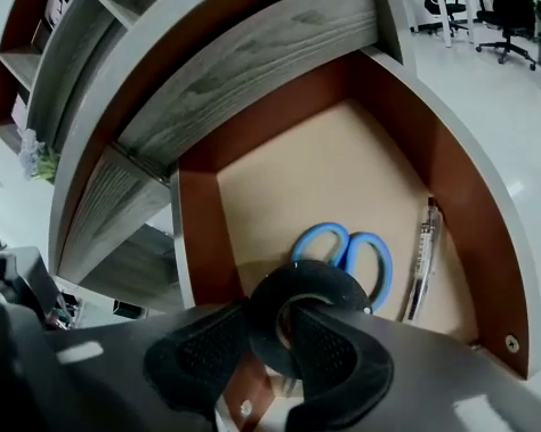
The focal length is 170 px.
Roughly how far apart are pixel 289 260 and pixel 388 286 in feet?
0.247

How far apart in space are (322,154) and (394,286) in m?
0.118

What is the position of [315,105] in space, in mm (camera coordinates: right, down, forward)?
(41, -101, 139)

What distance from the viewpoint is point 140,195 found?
0.136 m

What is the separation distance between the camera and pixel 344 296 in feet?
0.327

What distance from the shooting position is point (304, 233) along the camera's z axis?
0.446 ft

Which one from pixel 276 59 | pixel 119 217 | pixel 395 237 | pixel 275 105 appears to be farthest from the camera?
pixel 119 217

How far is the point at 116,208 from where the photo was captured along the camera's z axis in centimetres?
14.1

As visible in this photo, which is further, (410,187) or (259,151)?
(259,151)

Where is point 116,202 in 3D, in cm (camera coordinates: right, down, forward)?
(-14.9, -1.3, 13.5)

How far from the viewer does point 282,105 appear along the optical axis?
0.131 metres

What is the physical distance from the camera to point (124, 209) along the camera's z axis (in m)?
0.144

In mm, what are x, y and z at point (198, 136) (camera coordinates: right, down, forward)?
(-58, -63, 124)

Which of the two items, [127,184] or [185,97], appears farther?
[127,184]

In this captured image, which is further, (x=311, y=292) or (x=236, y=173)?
(x=236, y=173)

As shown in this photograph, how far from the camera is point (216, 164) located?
0.571 feet

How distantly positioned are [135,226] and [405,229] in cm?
25.9

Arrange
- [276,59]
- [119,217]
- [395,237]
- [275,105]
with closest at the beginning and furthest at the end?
[276,59] → [395,237] → [275,105] → [119,217]

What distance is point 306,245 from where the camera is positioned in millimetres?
129

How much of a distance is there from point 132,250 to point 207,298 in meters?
0.691

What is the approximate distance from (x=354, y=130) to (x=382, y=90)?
0.142 ft

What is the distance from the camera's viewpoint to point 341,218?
4.94 inches
